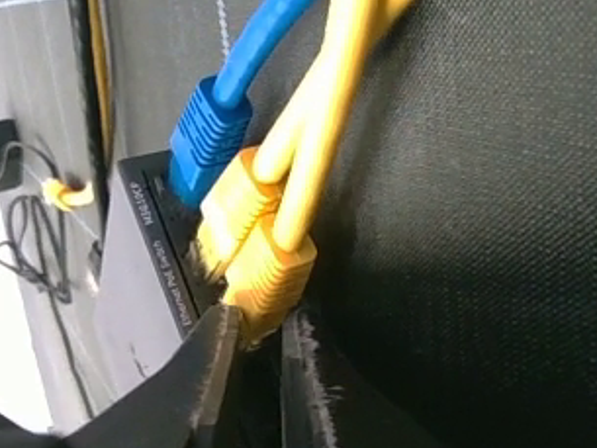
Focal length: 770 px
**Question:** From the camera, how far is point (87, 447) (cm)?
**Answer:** 7.7

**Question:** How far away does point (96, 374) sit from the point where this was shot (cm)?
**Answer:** 46.2

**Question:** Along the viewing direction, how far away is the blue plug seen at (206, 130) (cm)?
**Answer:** 14.1

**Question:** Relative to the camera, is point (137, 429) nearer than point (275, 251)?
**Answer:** Yes.

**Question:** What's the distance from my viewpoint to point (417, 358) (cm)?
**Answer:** 12.4

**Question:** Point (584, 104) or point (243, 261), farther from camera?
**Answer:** point (243, 261)

